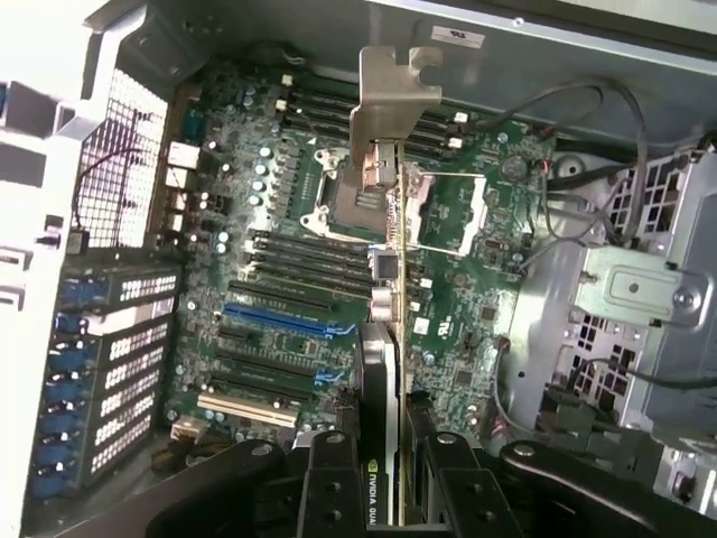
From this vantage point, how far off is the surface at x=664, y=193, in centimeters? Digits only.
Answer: 31.4
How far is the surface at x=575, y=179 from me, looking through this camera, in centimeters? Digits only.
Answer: 38.0
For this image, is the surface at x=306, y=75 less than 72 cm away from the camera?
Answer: Yes
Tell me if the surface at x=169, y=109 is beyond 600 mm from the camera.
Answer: No
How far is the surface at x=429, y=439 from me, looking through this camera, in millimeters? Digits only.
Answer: 111
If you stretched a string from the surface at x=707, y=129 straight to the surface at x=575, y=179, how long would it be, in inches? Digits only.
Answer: 3.7
